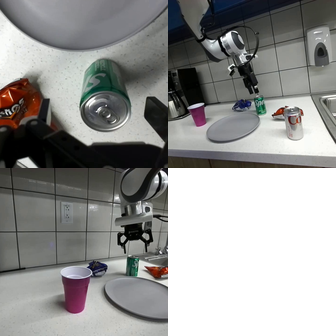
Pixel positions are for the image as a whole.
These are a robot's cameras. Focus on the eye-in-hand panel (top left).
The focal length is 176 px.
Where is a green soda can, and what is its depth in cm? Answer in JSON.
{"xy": [105, 95], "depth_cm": 18.4}
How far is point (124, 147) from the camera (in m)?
0.090
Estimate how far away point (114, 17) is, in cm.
23.9
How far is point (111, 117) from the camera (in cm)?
19.3
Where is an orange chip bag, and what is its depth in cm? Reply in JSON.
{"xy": [10, 103], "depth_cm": 27.5}
